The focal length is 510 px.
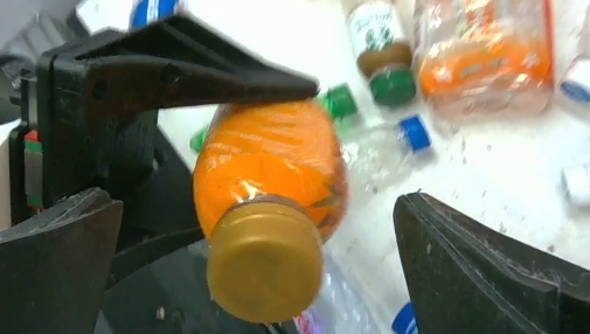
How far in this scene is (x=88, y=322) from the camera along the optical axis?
4.95 inches

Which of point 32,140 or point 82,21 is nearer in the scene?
point 32,140

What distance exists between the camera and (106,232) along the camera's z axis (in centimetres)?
14.0

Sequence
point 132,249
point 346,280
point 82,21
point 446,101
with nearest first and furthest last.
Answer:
point 132,249
point 446,101
point 346,280
point 82,21

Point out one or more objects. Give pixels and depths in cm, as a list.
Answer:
- bottle (269, 172): 19.0 cm

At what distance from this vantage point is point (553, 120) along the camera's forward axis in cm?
43.6

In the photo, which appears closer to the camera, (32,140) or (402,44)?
(32,140)

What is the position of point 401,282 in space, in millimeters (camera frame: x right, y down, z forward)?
(89, 97, 441)

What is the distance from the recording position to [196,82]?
7.86 inches

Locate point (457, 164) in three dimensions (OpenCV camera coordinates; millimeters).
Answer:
(141, -3, 453)

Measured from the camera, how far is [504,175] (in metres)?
0.436

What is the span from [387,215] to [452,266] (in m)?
0.355

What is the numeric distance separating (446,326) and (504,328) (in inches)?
1.05

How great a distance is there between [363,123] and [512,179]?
0.455 ft

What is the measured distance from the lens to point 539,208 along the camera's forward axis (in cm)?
42.1

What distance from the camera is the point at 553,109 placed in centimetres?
43.8

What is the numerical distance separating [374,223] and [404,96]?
0.117 meters

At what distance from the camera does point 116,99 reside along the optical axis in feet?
0.573
